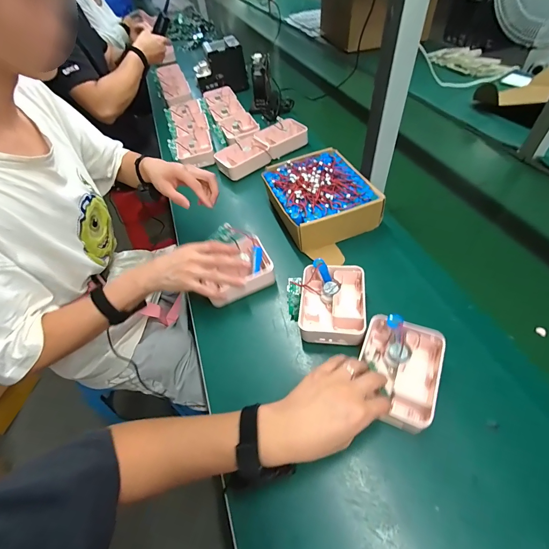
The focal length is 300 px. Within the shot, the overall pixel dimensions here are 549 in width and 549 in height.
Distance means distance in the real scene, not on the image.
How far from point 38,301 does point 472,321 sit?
2.243 feet

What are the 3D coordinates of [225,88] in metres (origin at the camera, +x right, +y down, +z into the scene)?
(-0.169, -0.640, 1.050)

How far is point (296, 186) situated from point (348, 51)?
1.12 meters

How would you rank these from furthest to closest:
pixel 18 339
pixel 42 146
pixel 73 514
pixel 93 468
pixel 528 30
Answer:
pixel 528 30 > pixel 42 146 > pixel 18 339 > pixel 93 468 > pixel 73 514

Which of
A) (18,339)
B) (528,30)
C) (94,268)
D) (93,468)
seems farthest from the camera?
(528,30)

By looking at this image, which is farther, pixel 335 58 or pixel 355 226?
pixel 335 58

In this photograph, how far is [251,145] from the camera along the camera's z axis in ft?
2.68

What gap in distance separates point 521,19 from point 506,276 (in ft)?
3.68

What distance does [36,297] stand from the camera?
19.11 inches

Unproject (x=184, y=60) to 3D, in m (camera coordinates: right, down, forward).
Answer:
(-0.466, -1.111, 1.580)

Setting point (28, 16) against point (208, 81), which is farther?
point (208, 81)

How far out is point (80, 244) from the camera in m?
0.59

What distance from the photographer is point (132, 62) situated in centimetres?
91.4

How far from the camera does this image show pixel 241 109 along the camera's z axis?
938mm

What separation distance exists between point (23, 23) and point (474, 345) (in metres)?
0.71

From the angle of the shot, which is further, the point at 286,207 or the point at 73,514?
the point at 286,207

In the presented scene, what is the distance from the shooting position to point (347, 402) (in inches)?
12.77

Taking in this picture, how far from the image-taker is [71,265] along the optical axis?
557 mm

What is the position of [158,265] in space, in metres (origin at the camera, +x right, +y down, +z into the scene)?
(-0.196, -0.015, 0.515)

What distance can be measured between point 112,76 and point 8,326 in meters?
0.79

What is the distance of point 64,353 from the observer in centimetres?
48.9

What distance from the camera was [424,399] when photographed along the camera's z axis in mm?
395

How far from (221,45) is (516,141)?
0.98m
